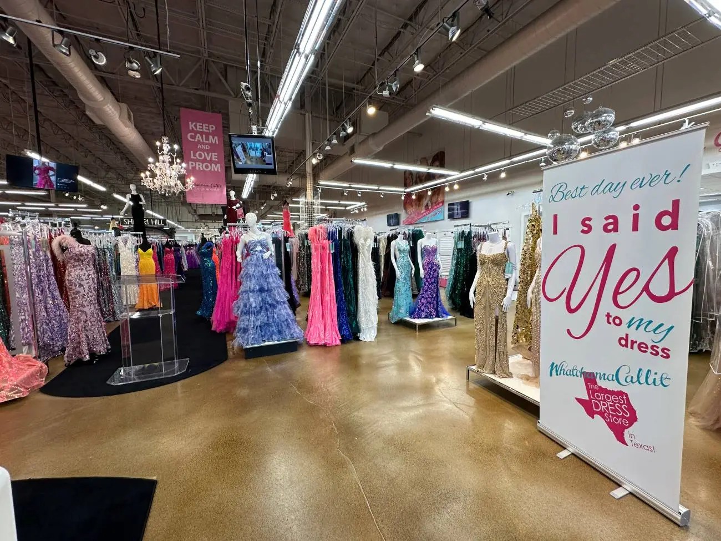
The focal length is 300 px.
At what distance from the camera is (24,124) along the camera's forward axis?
970 centimetres

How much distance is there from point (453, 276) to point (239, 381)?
520cm

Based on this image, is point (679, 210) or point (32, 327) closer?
point (679, 210)

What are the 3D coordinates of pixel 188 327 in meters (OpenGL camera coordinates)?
(-3.50, -1.15, -6.02)

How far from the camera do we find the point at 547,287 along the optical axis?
7.52ft

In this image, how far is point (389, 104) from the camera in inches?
390

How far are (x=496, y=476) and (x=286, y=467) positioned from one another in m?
1.47

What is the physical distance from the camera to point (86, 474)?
2.10 m

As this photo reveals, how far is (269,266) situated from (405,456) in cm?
310

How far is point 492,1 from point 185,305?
988cm

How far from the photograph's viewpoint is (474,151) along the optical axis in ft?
30.8

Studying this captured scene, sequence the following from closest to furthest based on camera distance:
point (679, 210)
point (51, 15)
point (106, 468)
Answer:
point (679, 210) < point (106, 468) < point (51, 15)

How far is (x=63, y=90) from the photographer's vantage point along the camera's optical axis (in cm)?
802

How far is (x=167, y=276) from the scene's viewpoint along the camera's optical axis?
152 inches

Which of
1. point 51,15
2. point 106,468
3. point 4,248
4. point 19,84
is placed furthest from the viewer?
point 19,84

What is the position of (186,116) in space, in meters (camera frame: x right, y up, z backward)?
(-3.82, 3.37, -6.48)

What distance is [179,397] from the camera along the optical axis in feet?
10.4

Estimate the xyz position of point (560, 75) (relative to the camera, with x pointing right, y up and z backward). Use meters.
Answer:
(4.52, 4.40, -6.68)

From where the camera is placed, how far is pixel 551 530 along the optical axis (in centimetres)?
163

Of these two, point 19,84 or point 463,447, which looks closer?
point 463,447

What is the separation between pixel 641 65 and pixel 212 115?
26.0ft

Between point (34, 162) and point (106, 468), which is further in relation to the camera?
point (34, 162)

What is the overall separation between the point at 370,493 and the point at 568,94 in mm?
6506
